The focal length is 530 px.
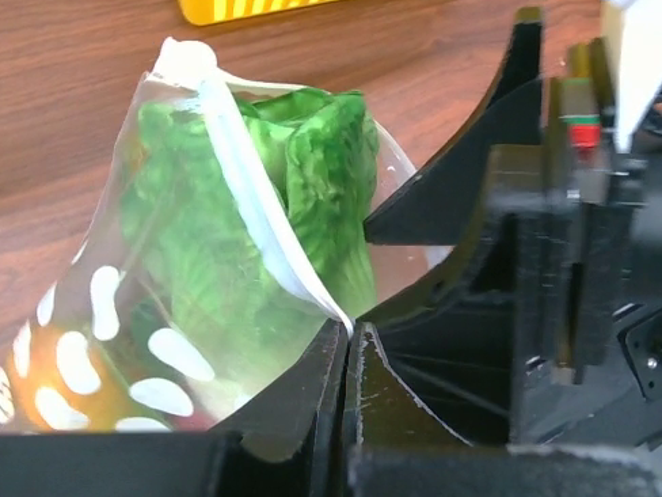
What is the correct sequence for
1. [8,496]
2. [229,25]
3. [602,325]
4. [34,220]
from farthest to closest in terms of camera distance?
1. [229,25]
2. [34,220]
3. [602,325]
4. [8,496]

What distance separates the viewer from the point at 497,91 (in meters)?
0.191

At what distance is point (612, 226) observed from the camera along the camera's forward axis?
0.406 feet

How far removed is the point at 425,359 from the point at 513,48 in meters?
0.112

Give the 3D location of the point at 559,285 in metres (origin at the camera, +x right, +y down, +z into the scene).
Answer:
(0.052, 0.009, 0.117)

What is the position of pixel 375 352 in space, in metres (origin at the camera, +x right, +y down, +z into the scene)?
(0.010, 0.023, 0.118)

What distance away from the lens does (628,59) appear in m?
0.118

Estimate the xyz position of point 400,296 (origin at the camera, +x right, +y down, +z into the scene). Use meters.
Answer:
(0.021, 0.015, 0.160)

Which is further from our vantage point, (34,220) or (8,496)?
(34,220)

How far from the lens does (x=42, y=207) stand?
36.3 centimetres

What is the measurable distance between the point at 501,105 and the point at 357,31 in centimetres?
27.0

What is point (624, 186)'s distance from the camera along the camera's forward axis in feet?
0.378

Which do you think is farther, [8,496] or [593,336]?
[593,336]

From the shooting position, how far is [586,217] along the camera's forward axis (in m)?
0.124

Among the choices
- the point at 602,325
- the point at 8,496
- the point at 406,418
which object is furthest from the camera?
the point at 602,325

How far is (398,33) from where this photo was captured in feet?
1.441

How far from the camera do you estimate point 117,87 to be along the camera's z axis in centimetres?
38.0

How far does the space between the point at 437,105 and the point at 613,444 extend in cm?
34.1

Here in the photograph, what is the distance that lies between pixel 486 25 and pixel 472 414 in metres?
0.404

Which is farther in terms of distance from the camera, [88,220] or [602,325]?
[88,220]

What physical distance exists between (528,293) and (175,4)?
0.368 m

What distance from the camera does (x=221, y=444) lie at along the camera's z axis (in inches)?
1.42

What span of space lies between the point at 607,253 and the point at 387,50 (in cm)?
34.9
